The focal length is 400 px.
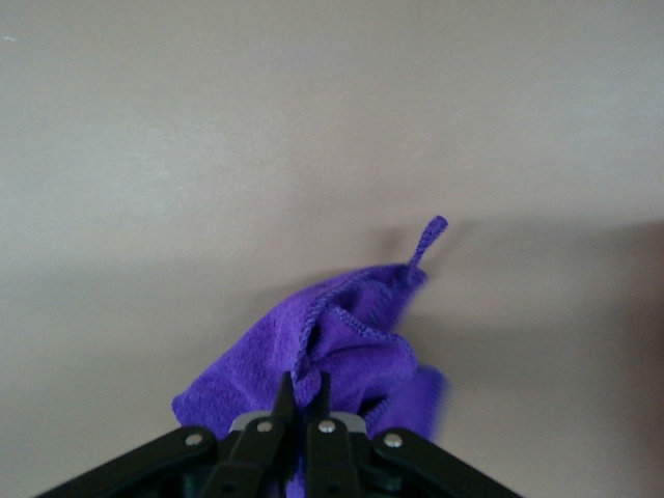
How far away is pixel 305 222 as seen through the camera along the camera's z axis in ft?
0.750

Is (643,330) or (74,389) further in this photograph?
(74,389)

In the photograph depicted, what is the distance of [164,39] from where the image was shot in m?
0.223

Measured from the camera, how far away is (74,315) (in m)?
0.248

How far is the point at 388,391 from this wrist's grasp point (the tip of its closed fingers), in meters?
0.037

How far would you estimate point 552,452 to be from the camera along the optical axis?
0.767ft

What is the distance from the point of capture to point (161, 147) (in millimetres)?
230

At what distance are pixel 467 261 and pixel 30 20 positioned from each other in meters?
0.283

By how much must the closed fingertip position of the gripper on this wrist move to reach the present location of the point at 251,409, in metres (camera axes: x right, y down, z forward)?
(-0.026, 0.010, 0.012)

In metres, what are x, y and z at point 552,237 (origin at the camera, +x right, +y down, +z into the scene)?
(0.119, -0.007, 0.219)

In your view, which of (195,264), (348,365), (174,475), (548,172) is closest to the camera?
(174,475)

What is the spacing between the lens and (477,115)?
8.43 inches

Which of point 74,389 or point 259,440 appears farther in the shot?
point 74,389

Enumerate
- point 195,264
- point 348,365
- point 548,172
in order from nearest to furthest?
point 348,365, point 548,172, point 195,264

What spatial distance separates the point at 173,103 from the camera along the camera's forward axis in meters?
0.227

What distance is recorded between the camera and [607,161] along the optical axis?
0.694 ft

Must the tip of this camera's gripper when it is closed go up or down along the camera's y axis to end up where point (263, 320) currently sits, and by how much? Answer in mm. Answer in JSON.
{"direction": "up", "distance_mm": 27}

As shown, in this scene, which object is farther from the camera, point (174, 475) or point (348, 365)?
point (348, 365)

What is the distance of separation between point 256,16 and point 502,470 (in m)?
0.297

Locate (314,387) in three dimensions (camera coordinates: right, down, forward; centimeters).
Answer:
(-0.7, 4.9, 14.5)

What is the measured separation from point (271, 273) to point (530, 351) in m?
0.155

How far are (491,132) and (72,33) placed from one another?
0.242 meters

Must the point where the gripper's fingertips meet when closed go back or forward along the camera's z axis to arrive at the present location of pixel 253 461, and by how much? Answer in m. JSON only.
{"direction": "back", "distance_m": 0.063}

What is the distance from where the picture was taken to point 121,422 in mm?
254

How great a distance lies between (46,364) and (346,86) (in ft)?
0.827

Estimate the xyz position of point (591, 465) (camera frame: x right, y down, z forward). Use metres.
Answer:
(0.151, 0.126, 0.233)

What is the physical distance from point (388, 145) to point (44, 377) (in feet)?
0.848
